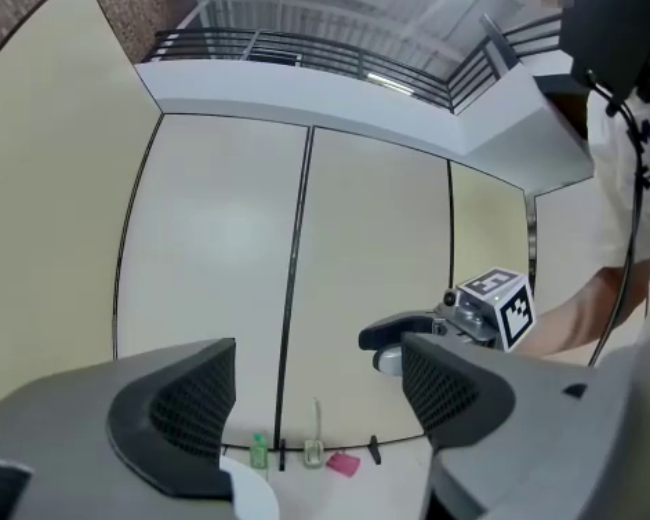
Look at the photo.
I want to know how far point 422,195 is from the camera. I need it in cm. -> 110.7 cm
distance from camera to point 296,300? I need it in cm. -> 95.7 cm
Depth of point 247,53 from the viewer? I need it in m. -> 1.621 m
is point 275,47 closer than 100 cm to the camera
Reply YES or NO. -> NO
